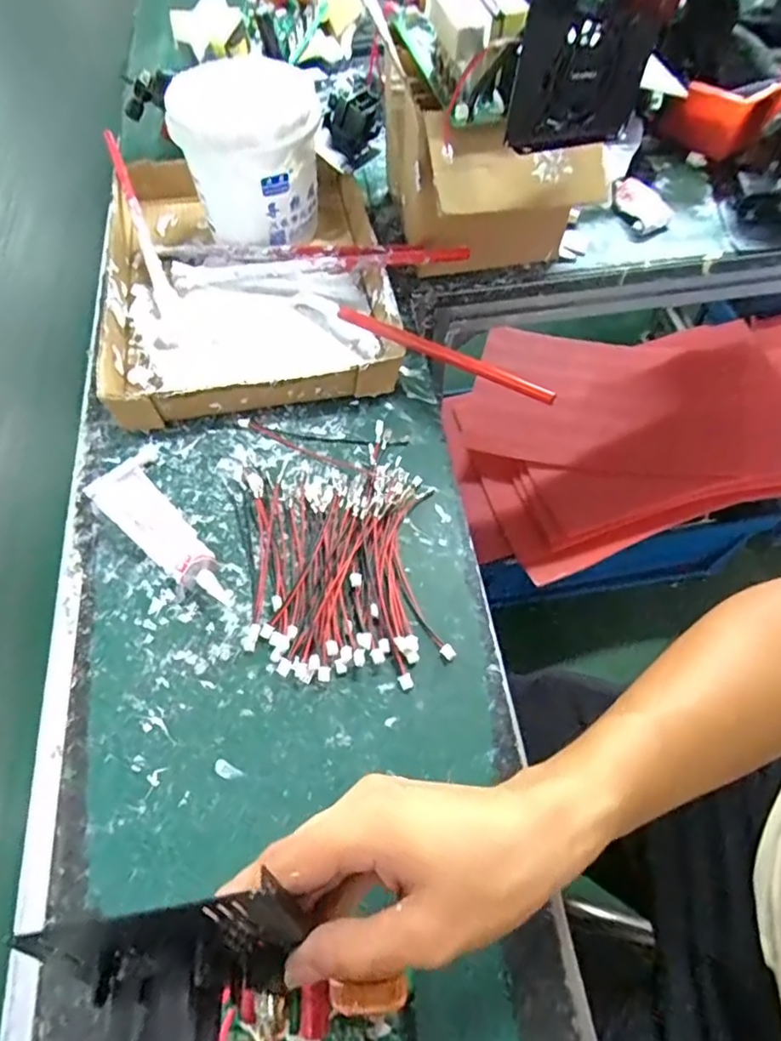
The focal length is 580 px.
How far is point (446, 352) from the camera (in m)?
0.437
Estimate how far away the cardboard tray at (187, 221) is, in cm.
52.8
